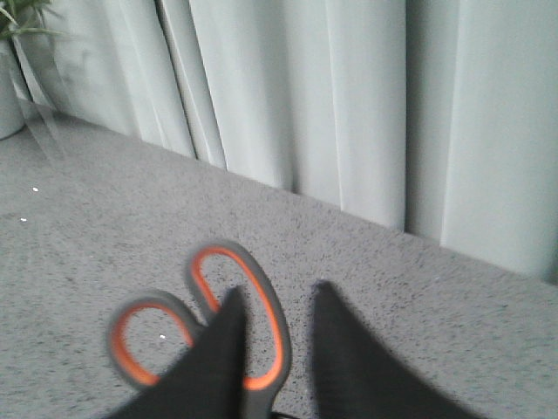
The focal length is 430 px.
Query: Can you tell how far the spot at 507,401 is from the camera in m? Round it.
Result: Roughly 0.06 meters.
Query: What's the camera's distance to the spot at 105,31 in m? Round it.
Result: Roughly 0.65 meters.
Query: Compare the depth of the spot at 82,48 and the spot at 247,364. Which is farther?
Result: The spot at 82,48.
